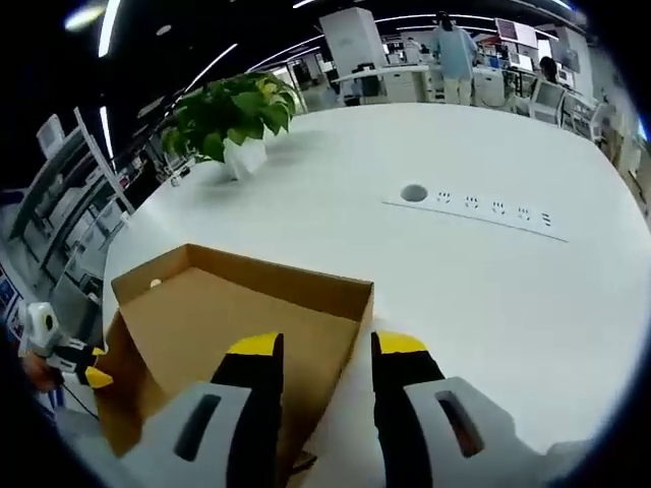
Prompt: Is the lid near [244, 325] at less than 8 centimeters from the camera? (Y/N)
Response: N.

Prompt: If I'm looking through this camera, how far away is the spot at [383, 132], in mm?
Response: 480 millimeters.

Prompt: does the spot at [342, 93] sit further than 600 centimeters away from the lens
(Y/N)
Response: N.

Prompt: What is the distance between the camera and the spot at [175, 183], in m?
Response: 0.871 meters.

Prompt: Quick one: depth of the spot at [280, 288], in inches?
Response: 8.3 inches.

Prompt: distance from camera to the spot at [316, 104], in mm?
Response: 4419 millimeters.

